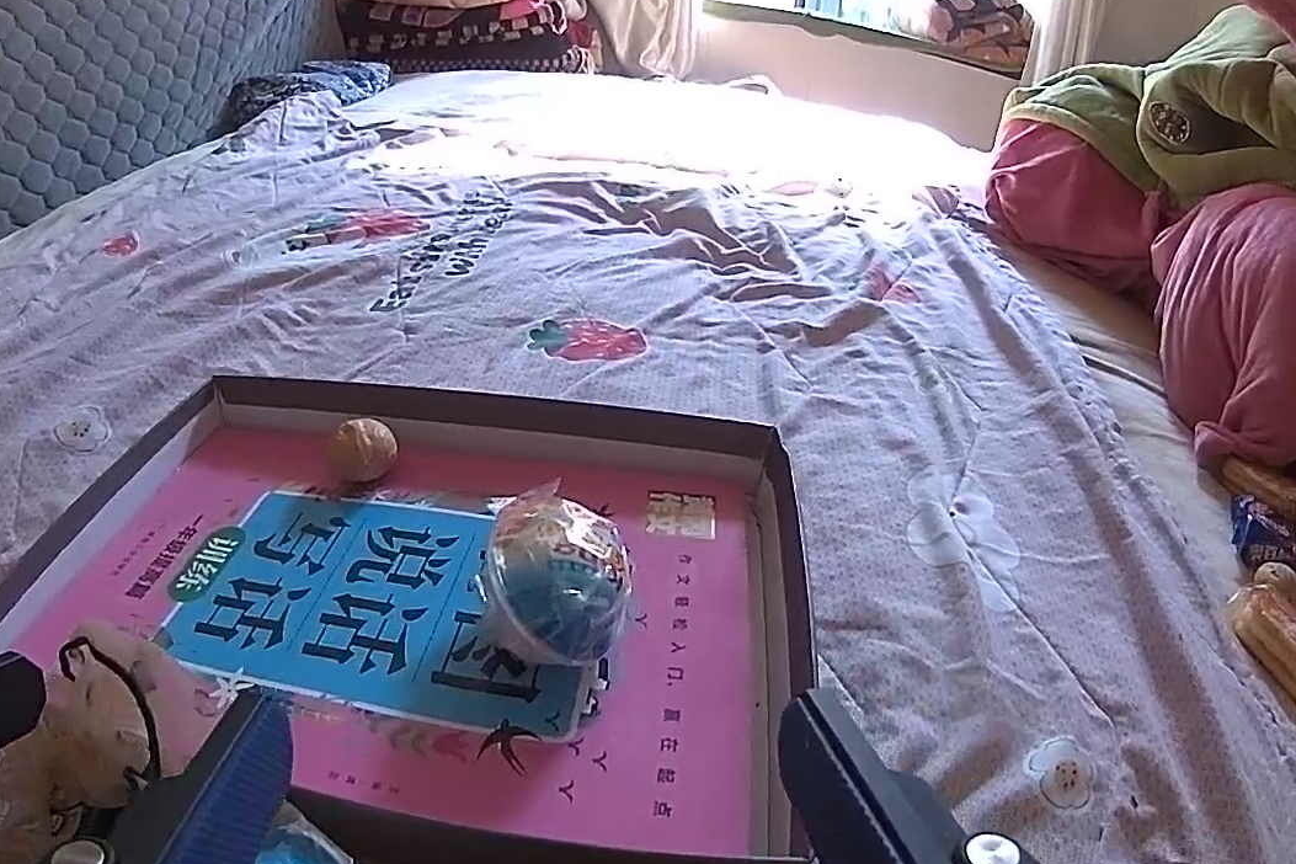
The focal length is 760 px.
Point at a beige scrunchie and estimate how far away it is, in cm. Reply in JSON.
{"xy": [106, 735], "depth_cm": 16.8}
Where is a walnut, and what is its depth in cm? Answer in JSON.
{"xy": [364, 448], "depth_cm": 34.4}
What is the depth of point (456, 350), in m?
0.473
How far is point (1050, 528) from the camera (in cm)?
34.4
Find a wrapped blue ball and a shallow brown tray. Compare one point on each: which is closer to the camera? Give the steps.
Wrapped blue ball: pixel (558, 577), depth ≈ 23.6 cm
Shallow brown tray: pixel (777, 624), depth ≈ 27.2 cm
Depths: 23.6 < 27.2
Answer: wrapped blue ball
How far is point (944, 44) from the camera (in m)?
2.144
